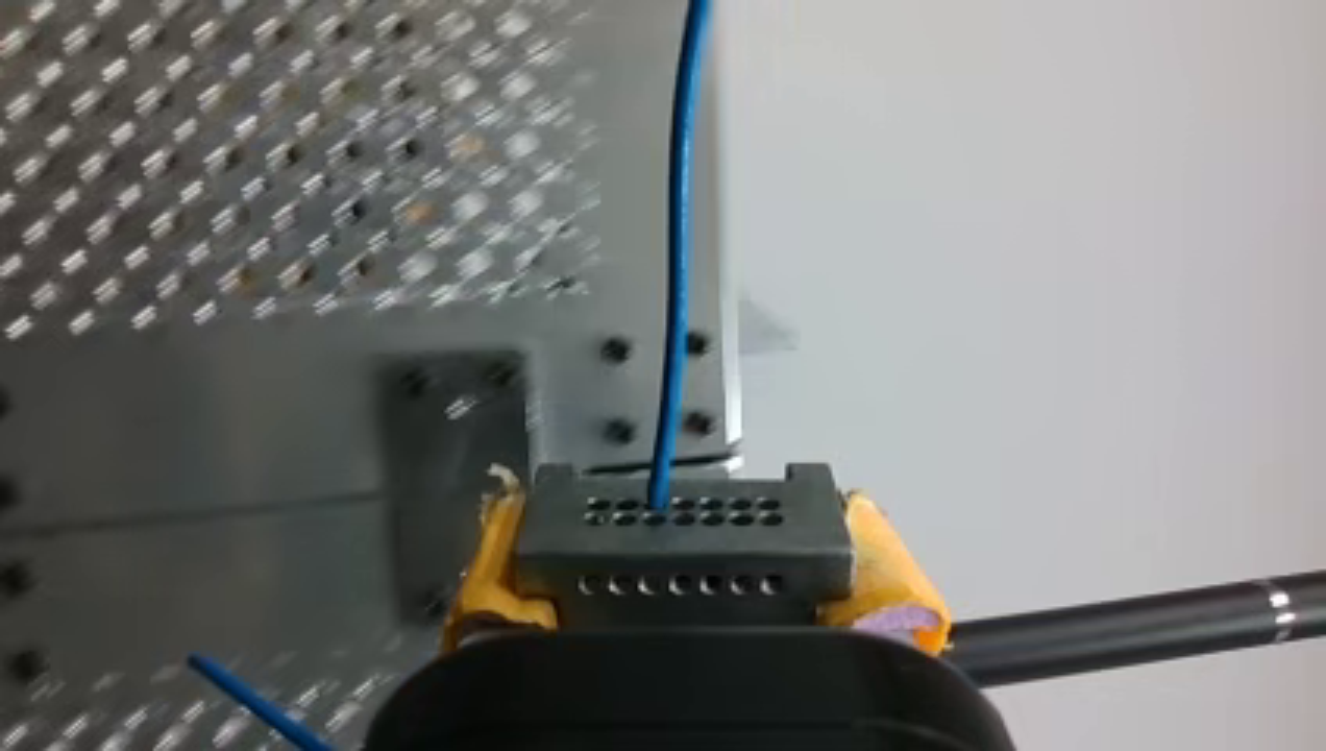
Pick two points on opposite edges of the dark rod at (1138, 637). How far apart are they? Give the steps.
Actual size ~ 3.0 cm
Opposite edges: (1132, 598), (1142, 663)
Size in pixels = sqrt((1142 - 1132)**2 + (663 - 598)**2) = 66 px
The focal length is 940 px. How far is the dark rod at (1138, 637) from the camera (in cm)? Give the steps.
Depth = focal length * actual size / size in pixels = 940 * 3.0 / 66 = 42.7 cm
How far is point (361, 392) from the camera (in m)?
0.34
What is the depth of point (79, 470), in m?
0.33
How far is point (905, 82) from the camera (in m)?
0.36
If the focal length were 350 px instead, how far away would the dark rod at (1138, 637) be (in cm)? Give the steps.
Depth = focal length * actual size / size in pixels = 350 * 3.0 / 66 = 15.9 cm
